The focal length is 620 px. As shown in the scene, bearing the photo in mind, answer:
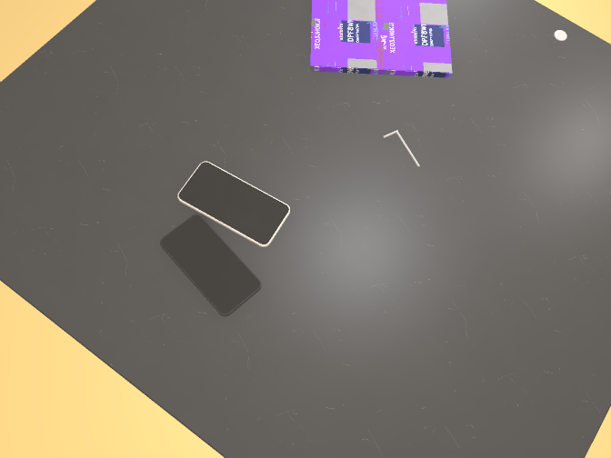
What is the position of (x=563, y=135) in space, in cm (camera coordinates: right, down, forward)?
(43.1, -15.6, 101.8)

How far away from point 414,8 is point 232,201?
0.485m

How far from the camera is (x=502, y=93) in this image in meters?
1.045

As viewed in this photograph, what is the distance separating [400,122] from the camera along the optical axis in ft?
3.334

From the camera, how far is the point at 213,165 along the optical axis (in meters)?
0.964

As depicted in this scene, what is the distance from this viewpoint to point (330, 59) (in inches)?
40.99

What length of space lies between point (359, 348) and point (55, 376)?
39.68 inches

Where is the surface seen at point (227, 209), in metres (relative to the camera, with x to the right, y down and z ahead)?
(-0.117, -0.029, 0.938)

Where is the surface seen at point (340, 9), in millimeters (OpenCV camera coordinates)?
(61, -385, 1082)

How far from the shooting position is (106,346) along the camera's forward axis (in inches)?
33.99

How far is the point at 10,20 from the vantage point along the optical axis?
197.5 cm

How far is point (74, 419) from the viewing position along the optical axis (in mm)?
1535

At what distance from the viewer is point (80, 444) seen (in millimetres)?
1514

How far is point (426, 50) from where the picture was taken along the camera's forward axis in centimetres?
105.6

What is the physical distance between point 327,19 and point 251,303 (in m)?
0.516

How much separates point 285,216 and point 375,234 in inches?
5.49

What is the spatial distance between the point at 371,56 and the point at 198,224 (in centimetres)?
41.2

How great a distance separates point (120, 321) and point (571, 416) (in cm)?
64.3
